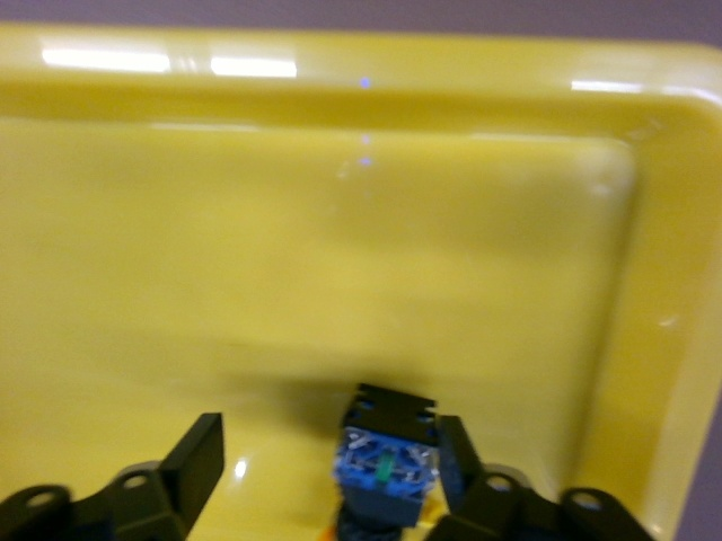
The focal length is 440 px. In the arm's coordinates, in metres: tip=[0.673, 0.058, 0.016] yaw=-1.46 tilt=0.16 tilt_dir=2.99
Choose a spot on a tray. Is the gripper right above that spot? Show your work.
Tray: pixel (339, 227)
Going straight down, the gripper lands at: (335, 430)
Error right in the image ≈ 0.002 m
Error up in the image ≈ 0.075 m
Image right, in the arm's axes = (cos(yaw), sin(yaw)) = (cos(-1.46), sin(-1.46)) = (0.111, -0.994)
Image up, in the arm's axes = (-sin(yaw), cos(yaw)) = (0.994, 0.111)
Move = error right · image right + error up · image up = 0.002 · (0.111, -0.994) + 0.075 · (0.994, 0.111) = (0.075, 0.006) m
Target = tip + move = (0.673, 0.058) + (0.075, 0.006) = (0.748, 0.064) m
Length of the move = √(0.075² + 0.006²) = 0.075 m
Lined up (within 0.02 m)? 0.075 ≥ 0.02, so no
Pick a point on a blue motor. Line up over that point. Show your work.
Blue motor: pixel (382, 469)
Going straight down, the gripper lands at: (335, 430)
Error right in the image ≈ 0.018 m
Error up in the image ≈ -0.007 m
Image right, in the arm's axes = (cos(yaw), sin(yaw)) = (cos(-1.46), sin(-1.46)) = (0.111, -0.994)
Image up, in the arm's axes = (-sin(yaw), cos(yaw)) = (0.994, 0.111)
Move = error right · image right + error up · image up = 0.018 · (0.111, -0.994) + (-0.007) · (0.994, 0.111) = (-0.005, -0.019) m
Target = tip + move = (0.673, 0.058) + (-0.005, -0.019) = (0.668, 0.039) m
Length of the move = √((-0.005)² + (-0.019)²) = 0.01965 m
Lined up already (within 0.02 m)? 0.01965 < 0.02, so yes
